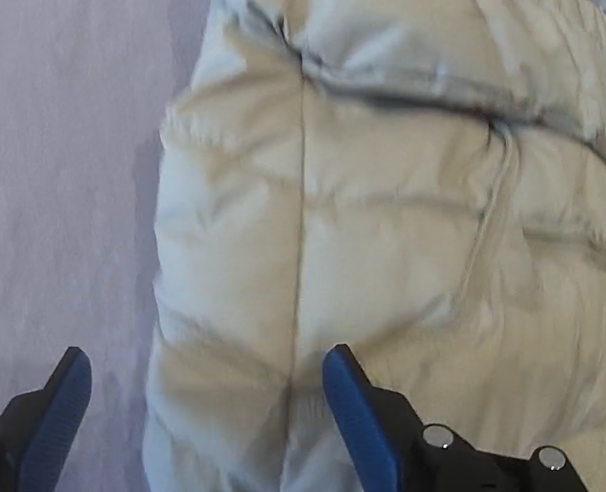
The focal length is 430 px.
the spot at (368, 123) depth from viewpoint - 16.5 cm
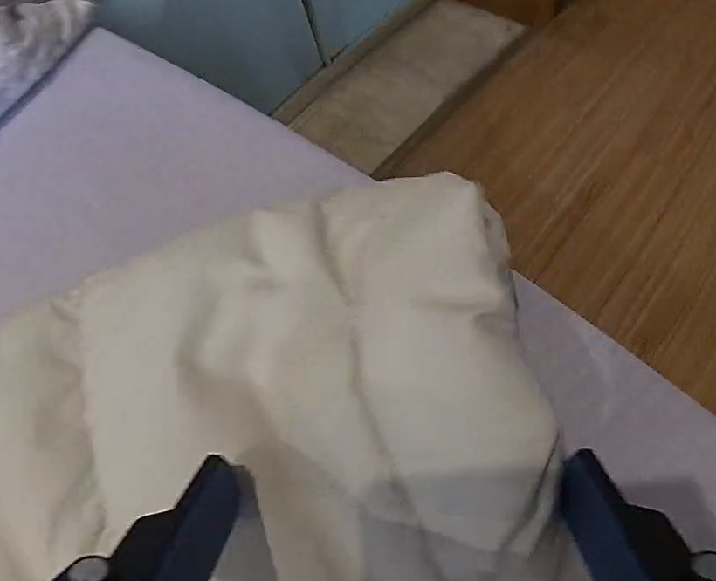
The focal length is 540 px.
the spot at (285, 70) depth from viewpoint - 110.9 cm
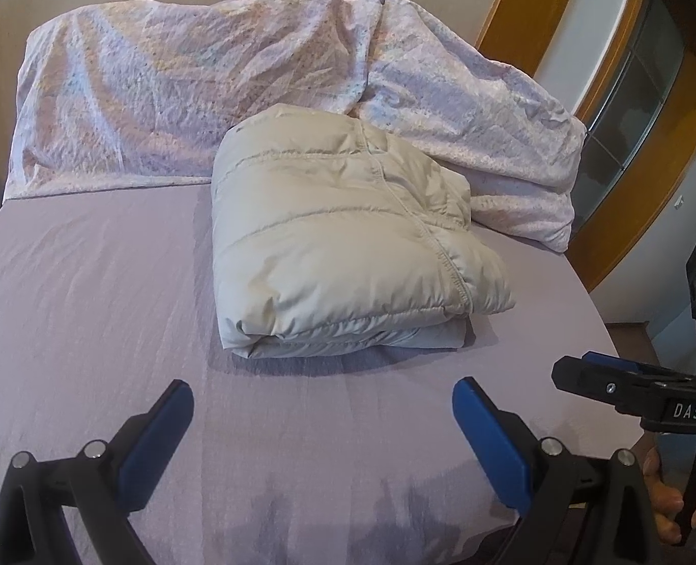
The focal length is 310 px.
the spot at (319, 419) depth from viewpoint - 24.2 cm
